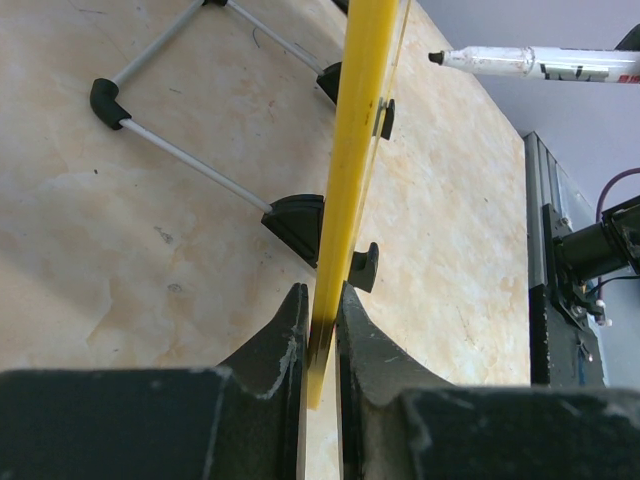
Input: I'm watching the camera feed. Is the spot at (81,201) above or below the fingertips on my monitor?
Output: above
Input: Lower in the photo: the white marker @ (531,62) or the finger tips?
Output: the finger tips
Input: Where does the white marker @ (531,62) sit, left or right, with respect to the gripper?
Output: right
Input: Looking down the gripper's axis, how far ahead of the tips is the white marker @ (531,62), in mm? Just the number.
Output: 52
